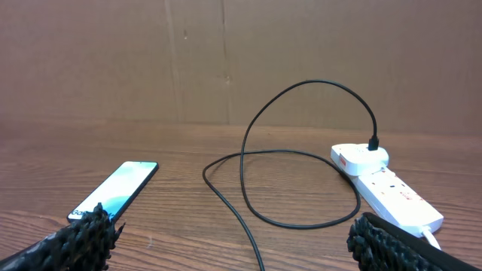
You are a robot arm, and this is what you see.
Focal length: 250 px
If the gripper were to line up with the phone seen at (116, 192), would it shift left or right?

left

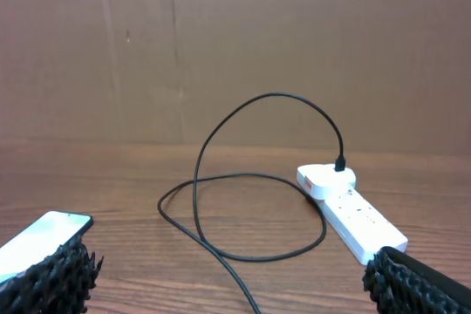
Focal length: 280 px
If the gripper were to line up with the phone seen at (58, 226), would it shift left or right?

left

